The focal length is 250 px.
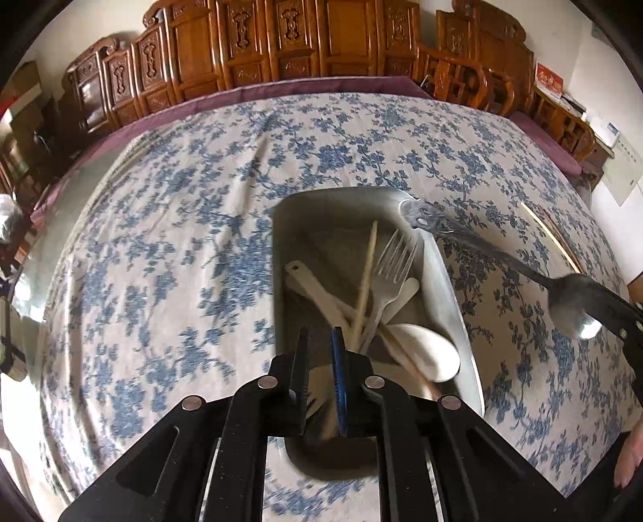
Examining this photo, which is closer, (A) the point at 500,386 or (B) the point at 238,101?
(A) the point at 500,386

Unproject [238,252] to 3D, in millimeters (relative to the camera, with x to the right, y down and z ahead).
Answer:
(-82, -21, 237)

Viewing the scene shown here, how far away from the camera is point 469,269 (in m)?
0.221

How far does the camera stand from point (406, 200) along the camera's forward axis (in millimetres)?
196

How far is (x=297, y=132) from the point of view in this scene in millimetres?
355

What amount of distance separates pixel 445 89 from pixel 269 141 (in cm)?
81.1

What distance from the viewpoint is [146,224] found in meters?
0.266

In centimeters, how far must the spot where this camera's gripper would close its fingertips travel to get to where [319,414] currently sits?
6.8

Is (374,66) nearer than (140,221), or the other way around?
(140,221)

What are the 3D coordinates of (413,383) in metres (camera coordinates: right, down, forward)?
(0.064, 0.077, 0.151)

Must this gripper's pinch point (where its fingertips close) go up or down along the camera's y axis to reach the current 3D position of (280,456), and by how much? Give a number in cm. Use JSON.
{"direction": "down", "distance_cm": 10.2}

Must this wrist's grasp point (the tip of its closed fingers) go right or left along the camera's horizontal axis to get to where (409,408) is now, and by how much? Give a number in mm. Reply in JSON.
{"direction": "right", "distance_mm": 27}

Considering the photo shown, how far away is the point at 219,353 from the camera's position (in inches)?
7.36

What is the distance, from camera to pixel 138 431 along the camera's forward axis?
0.144 metres

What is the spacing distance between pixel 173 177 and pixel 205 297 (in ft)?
0.760

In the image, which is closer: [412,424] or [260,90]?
[412,424]

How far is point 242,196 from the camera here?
0.277 metres

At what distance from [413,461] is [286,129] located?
1.437 ft

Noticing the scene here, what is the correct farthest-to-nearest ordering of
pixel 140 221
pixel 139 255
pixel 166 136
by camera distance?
pixel 166 136 > pixel 140 221 > pixel 139 255

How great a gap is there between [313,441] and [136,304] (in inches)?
8.65

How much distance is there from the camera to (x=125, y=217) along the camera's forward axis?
0.914 ft

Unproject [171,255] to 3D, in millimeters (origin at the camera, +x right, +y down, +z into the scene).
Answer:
(-166, -20, 238)

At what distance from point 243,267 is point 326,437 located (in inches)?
6.55

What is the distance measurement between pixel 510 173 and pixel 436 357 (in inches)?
15.01

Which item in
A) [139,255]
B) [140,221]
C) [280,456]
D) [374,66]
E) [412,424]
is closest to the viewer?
[412,424]

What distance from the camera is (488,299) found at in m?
0.203

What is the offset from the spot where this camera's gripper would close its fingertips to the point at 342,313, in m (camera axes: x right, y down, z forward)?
(0.016, -0.005, 0.049)
